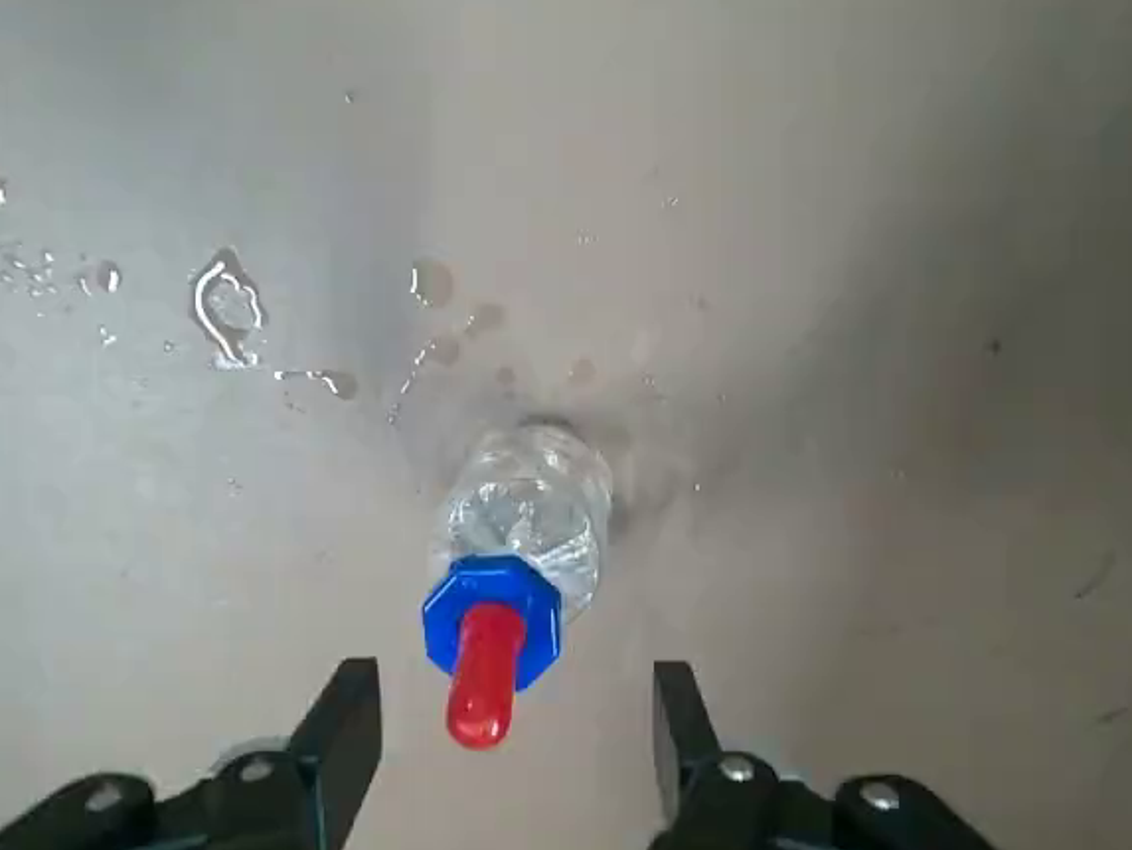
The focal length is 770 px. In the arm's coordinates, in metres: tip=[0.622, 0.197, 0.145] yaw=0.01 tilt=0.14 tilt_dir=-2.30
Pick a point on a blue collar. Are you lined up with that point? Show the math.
Blue collar: pixel (520, 594)
Spot straight below the gripper: (541, 609)
Error right in the picture ~ -0.005 m
Error up in the picture ~ 0.004 m
Picture right, in the arm's axes = (cos(yaw), sin(yaw)) = (cos(0.01), sin(0.01)) = (1.000, 0.010)
Picture up, in the arm's axes = (-sin(yaw), cos(yaw)) = (-0.010, 1.000)
Move = error right * picture right + error up * picture up = -0.005 * (1.000, 0.010) + 0.004 * (-0.010, 1.000) = (-0.005, 0.004) m
Goal = tip + move = (0.622, 0.197) + (-0.005, 0.004) = (0.617, 0.201) m
Length of the move = sqrt((-0.005)**2 + 0.004**2) = 0.006 m
Lined up (within 0.02 m)? 0.006 < 0.02, so yes
